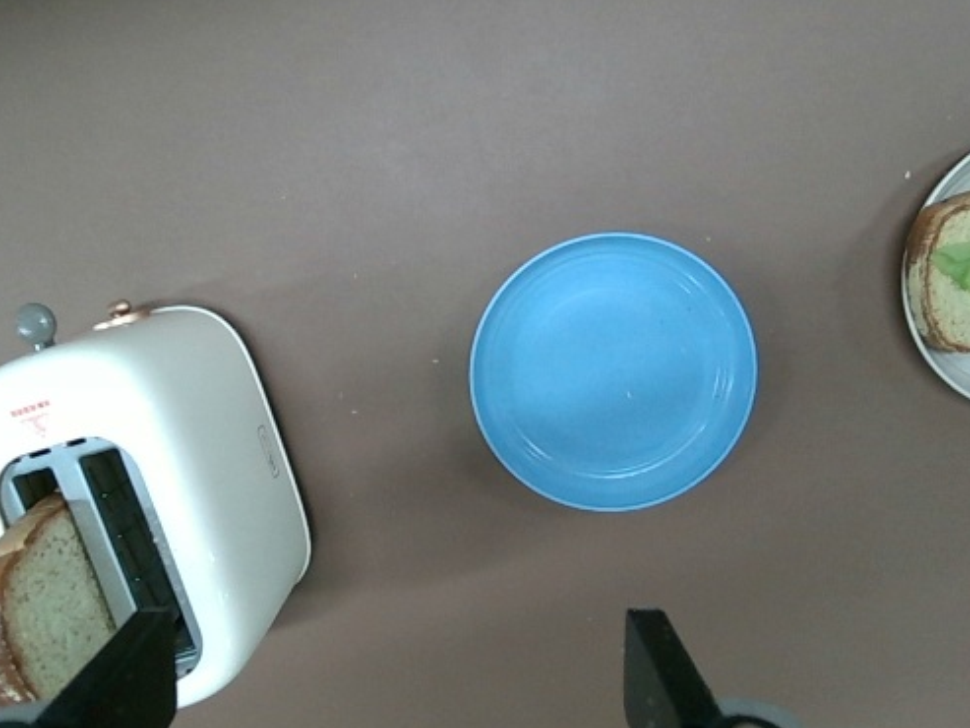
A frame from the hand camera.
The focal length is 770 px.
Between the blue plate and the white toaster, the one more in the foreground is the white toaster.
Width-wise, the blue plate comes in at 20.1 centimetres.
